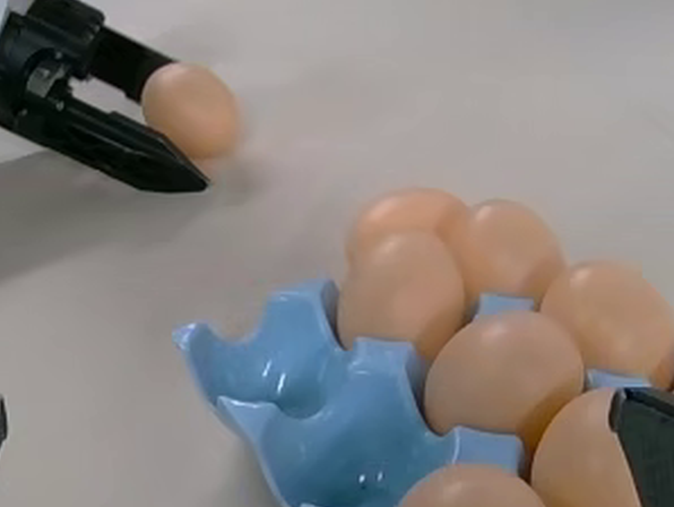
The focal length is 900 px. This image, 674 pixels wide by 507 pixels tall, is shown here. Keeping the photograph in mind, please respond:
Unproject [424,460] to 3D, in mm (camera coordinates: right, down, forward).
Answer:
(23, 55, 235)

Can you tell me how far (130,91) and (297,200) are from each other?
0.343 ft

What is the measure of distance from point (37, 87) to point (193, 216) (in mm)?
83

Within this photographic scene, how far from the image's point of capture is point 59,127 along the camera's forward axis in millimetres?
374

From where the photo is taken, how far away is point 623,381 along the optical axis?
24.8cm

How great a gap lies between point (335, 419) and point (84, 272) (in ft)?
0.48

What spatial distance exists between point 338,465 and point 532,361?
59mm

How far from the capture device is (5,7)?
0.37m

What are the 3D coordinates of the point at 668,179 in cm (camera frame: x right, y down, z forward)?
(15.1, -3.3, 42.4)

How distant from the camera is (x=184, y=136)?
0.41m

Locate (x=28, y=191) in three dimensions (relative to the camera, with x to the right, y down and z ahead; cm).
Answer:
(-14.2, -2.8, 40.1)

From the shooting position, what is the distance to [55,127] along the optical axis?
374 mm

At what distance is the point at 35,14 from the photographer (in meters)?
0.38

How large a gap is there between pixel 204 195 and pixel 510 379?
0.675ft

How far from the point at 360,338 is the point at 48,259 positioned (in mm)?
159

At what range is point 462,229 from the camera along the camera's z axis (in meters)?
0.30

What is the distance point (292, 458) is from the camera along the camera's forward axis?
0.23 metres

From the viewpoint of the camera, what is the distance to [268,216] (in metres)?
0.39
